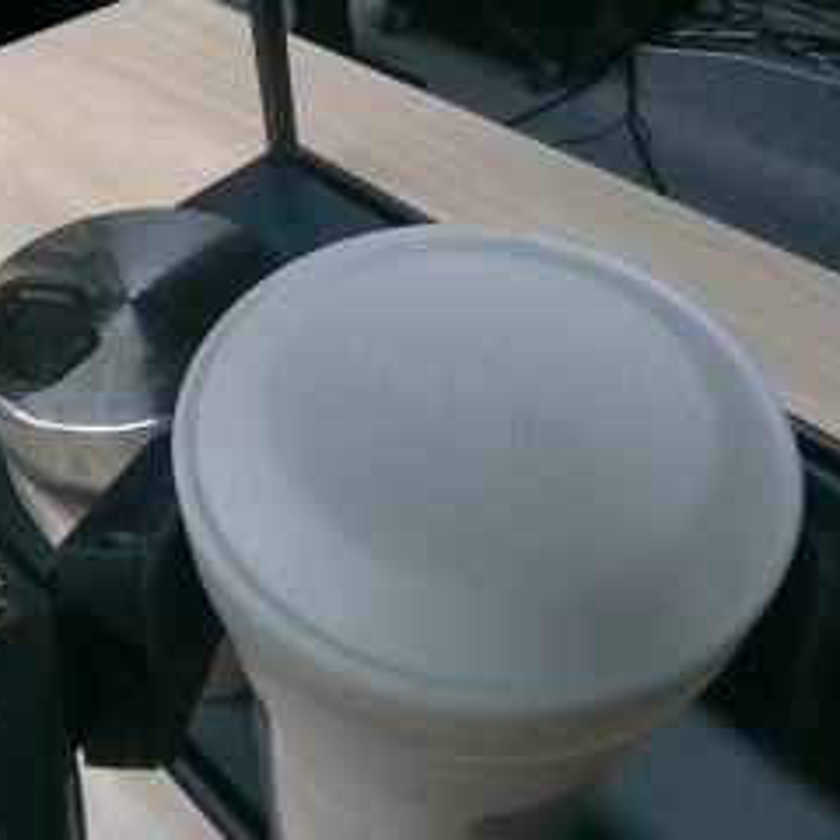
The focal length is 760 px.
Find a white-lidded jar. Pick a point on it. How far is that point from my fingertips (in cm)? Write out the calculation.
Where the fingertips would meet: at (443, 464), depth: about 11.2 cm
White-lidded jar: at (491, 474), depth: about 6.8 cm
Forward = object depth - fingertip depth = 6.8 - 11.2 = -4.4 cm
Right of the fingertips: about 0.1 cm
Down from the fingertips: about -0.2 cm
Total distance = sqrt(forward^2 + right^2 + down^2) = sqrt((-4.4)^2 + 0.1^2 + (-0.2)^2) = 4.4 cm
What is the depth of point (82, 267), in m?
0.16
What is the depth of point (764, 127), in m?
1.69
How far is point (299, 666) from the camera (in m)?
0.06
